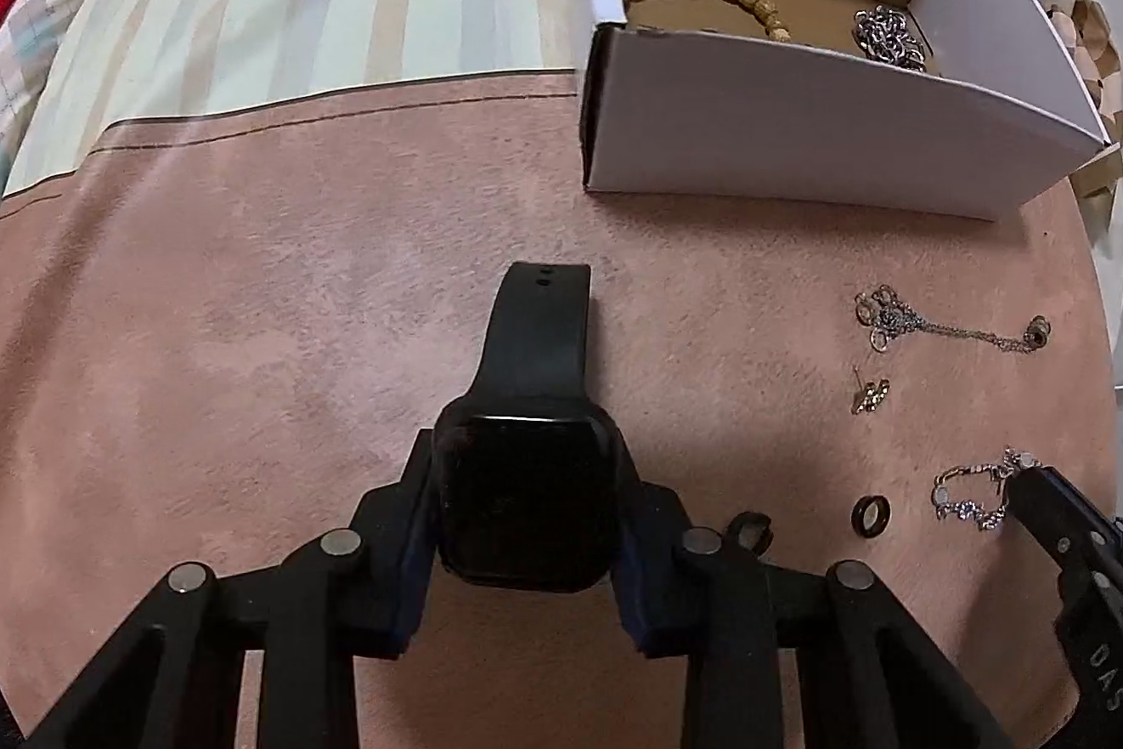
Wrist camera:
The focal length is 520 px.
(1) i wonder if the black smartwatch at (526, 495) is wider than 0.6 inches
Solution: yes
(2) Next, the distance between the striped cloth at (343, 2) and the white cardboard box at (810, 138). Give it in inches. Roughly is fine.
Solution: 7 inches
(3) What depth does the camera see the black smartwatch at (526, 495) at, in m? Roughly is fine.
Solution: 0.09 meters
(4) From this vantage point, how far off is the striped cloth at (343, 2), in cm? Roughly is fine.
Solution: 18 centimeters
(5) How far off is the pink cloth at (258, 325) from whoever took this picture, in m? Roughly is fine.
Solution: 0.15 meters
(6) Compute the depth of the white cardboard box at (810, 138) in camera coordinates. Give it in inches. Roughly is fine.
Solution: 4 inches
